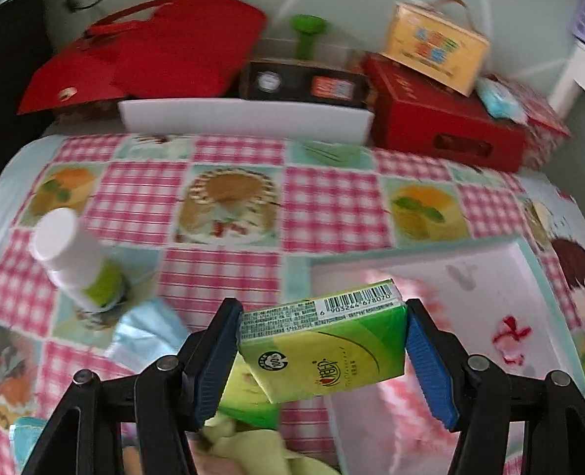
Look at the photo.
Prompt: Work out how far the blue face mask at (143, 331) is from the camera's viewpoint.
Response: Somewhere near 22.7cm.

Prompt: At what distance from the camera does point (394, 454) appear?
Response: Around 19.6cm.

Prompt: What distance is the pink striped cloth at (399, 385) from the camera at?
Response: It's about 20.7cm away.

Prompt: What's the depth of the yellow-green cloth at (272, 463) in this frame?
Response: 17.7cm.

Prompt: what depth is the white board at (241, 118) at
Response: Close to 42.9cm.

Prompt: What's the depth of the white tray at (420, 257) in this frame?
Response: Looks like 30.3cm.

